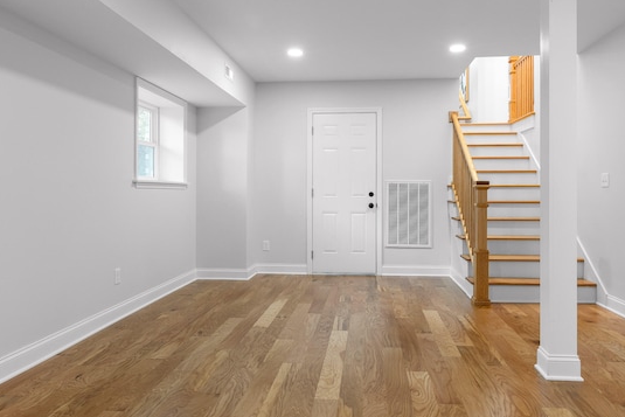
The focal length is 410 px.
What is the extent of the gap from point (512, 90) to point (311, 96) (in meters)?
3.04

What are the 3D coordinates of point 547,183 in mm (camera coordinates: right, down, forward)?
(1290, -135, 2212)

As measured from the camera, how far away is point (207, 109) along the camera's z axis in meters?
4.94

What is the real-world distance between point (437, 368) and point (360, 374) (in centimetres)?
46

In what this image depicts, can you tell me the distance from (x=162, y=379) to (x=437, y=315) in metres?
2.16

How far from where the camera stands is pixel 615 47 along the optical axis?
3372mm

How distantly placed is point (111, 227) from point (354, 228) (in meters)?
2.81

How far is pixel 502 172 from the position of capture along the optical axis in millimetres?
4889

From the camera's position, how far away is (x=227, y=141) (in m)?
4.91

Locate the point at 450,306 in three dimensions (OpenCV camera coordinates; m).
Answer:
(1.24, 0.88, 3.70)

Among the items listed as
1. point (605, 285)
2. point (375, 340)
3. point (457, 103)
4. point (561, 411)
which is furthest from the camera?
point (457, 103)

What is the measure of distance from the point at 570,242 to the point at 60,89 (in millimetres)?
3261

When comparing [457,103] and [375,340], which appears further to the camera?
[457,103]

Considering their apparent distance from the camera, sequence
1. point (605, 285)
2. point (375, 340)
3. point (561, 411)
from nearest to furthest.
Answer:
point (561, 411) → point (375, 340) → point (605, 285)

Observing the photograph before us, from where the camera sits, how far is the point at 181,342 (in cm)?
286

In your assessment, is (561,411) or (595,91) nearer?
(561,411)

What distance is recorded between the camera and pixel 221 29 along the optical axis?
3.55 metres

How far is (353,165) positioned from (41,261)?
3.46 metres

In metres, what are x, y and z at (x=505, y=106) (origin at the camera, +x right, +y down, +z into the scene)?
(3.21, -1.69, 6.71)

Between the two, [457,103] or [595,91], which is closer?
[595,91]

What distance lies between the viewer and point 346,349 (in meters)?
2.69

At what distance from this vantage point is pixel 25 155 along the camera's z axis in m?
2.50

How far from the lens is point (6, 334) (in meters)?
2.38
